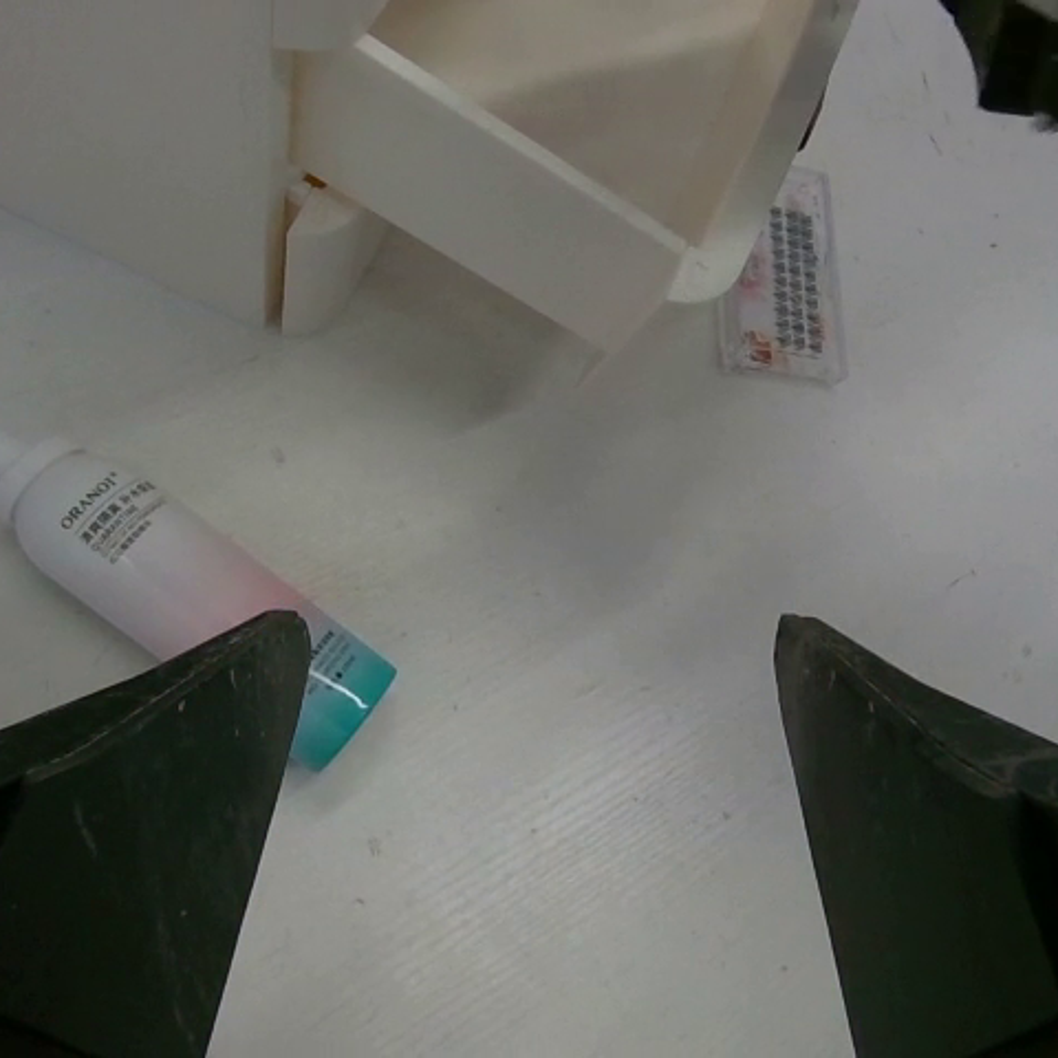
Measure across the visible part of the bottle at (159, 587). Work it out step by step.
Actual size ≈ 4.2 cm
Opposite edges: (126, 632), (206, 524)
Apparent size = √((206 − 126)² + (632 − 524)²) = 134 px
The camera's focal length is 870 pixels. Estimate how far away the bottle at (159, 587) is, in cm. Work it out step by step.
Depth = focal length × actual size / apparent size = 870 × 4.2 / 134 = 27.3 cm
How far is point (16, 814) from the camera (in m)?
0.074
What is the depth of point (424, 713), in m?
0.331
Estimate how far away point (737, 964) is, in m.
0.347
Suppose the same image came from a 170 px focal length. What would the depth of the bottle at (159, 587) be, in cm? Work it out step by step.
Depth = focal length × actual size / apparent size = 170 × 4.2 / 134 = 5.3 cm
